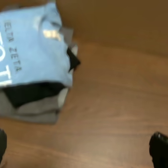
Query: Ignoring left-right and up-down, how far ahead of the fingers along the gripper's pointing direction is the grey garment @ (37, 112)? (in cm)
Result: Close to 21.4 centimetres.
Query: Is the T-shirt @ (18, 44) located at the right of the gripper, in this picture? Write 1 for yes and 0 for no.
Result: 0
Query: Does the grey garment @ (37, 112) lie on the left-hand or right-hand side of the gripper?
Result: From what I can see, left.
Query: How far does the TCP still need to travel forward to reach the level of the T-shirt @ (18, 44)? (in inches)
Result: Estimated 10.9 inches.
